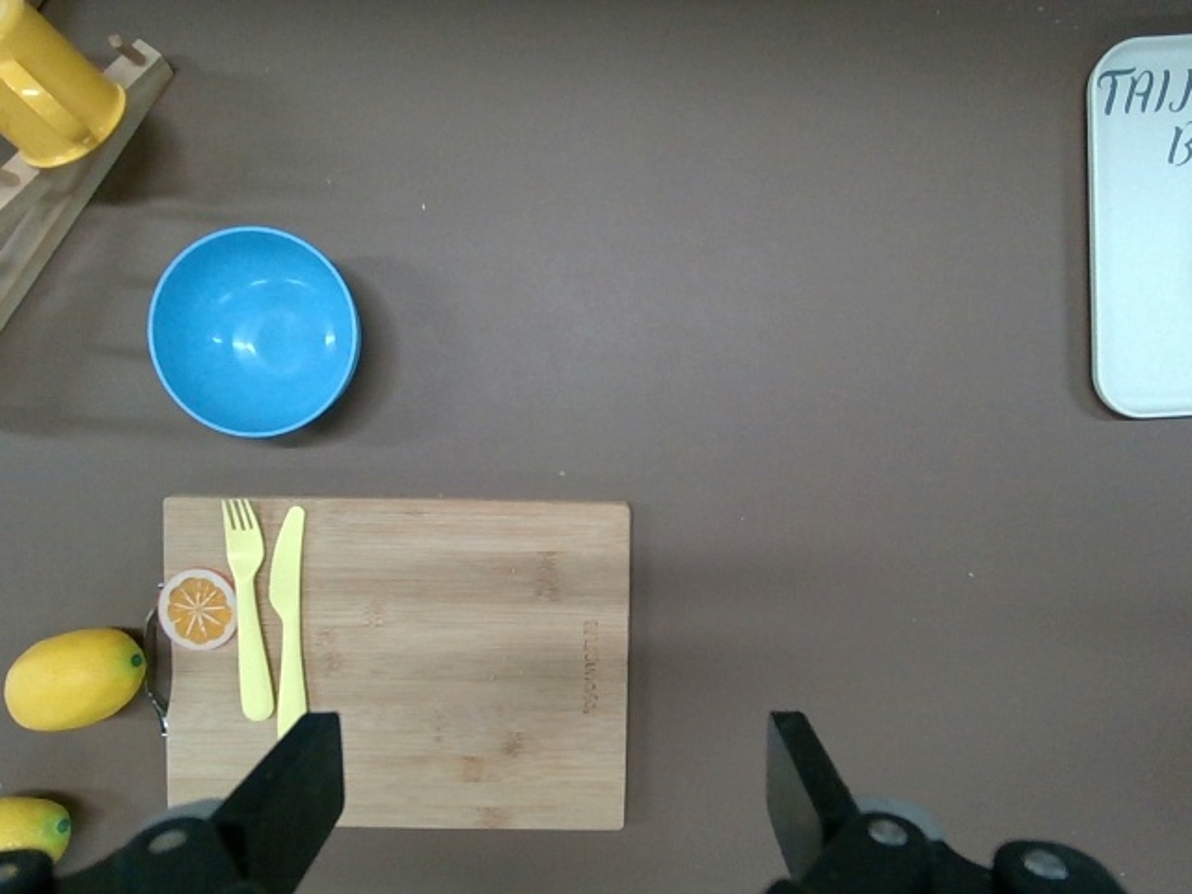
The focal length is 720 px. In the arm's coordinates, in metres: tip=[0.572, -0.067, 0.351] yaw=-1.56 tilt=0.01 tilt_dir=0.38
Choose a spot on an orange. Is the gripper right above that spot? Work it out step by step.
Orange: pixel (196, 604)
Going straight down, the gripper lands at: (590, 505)
Gap right in the picture ≈ -0.277 m
Gap up in the picture ≈ -0.063 m
Picture right, in the arm's axes = (cos(yaw), sin(yaw)) = (cos(-1.56), sin(-1.56)) = (0.011, -1.000)
Picture up, in the arm's axes = (-sin(yaw), cos(yaw)) = (1.000, 0.011)
Move = gap right · picture right + gap up · picture up = -0.277 · (0.011, -1.000) + (-0.063) · (1.000, 0.011) = (-0.066, 0.276) m
Goal = tip + move = (0.572, -0.067) + (-0.066, 0.276) = (0.506, 0.209) m
Length of the move = √((-0.066)² + 0.276²) = 0.284 m
Lined up (within 0.02 m)? 0.284 ≥ 0.02, so no
